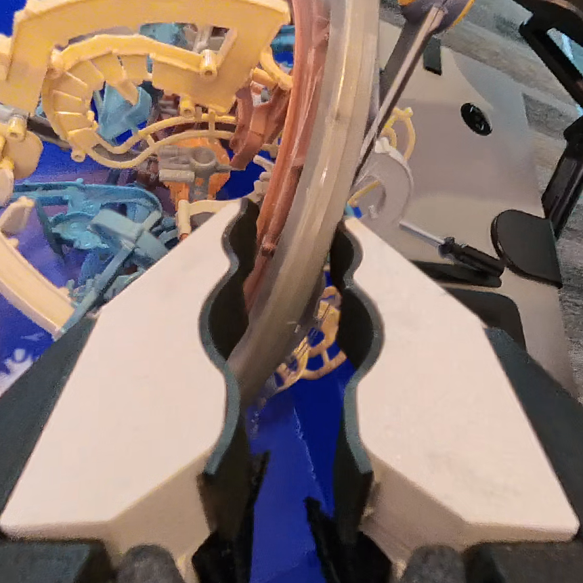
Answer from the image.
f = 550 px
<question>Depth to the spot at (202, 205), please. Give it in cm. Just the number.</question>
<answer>16.9</answer>
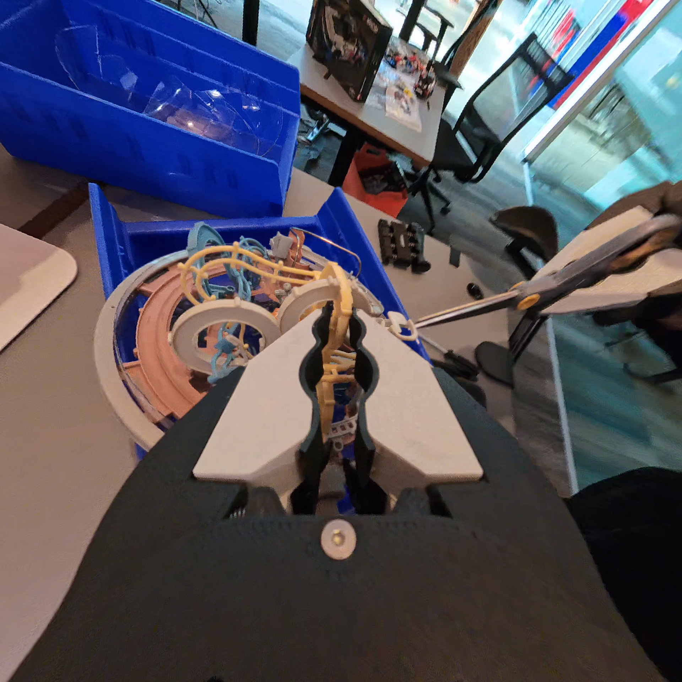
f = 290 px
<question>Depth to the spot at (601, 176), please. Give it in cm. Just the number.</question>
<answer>330.2</answer>
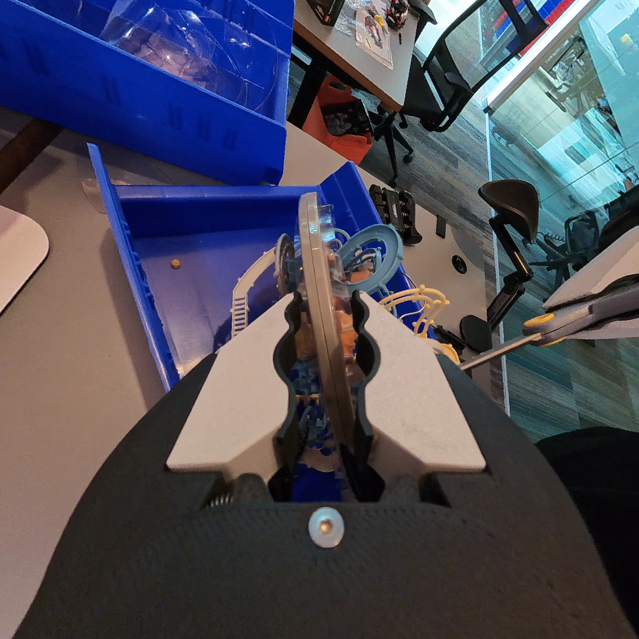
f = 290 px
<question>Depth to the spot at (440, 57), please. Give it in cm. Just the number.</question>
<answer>183.3</answer>
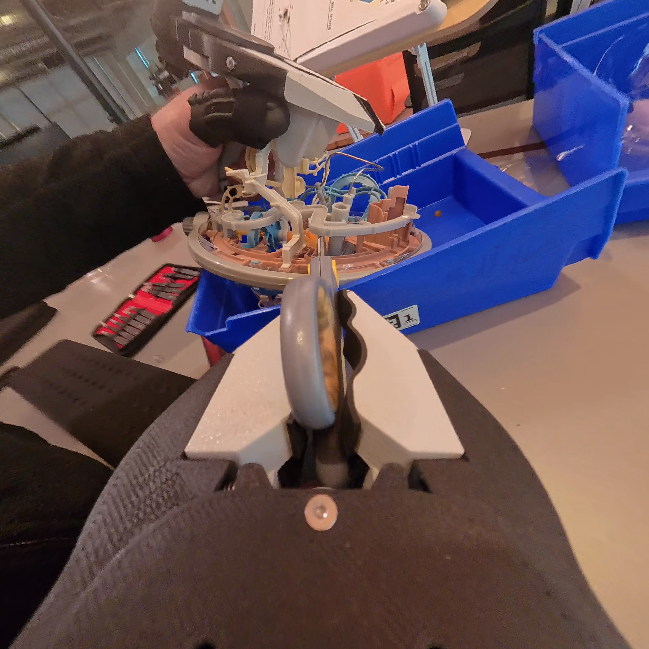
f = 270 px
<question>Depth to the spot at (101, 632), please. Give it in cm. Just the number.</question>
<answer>3.7</answer>
